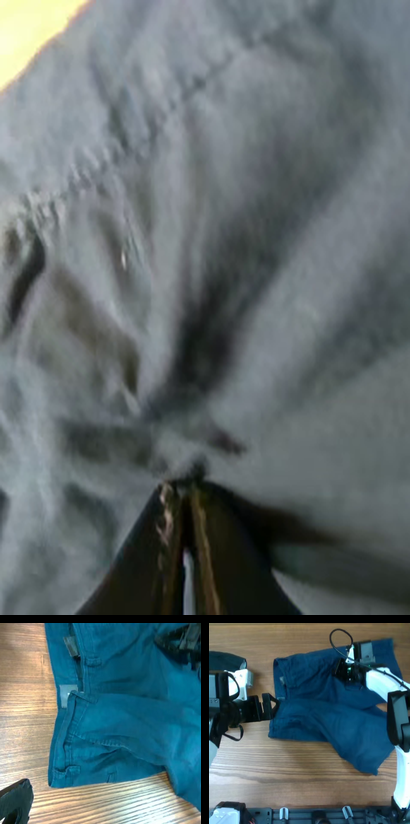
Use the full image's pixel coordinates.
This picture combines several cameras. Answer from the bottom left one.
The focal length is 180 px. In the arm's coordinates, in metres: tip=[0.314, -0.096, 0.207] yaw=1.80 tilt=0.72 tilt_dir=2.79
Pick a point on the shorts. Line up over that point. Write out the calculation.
Shorts: at (137, 723)
Spot straight below the gripper: (65, 762)
Gap right in the image ~ 0.116 m
Gap up in the image ~ 0.063 m
Image right, in the arm's axes = (cos(yaw), sin(yaw)) = (cos(1.80), sin(1.80)) = (-0.227, 0.974)
Image up, in the arm's axes = (-sin(yaw), cos(yaw)) = (-0.974, -0.227)
Move = gap right * image right + gap up * image up = 0.116 * (-0.227, 0.974) + 0.063 * (-0.974, -0.227) = (-0.088, 0.099) m
New position = tip + move = (0.314, -0.096) + (-0.088, 0.099) = (0.226, 0.003) m
Length of the move = sqrt((-0.088)**2 + 0.099**2) = 0.132 m
Lined up before moving (within 0.02 m)? 0.132 >= 0.02, so no
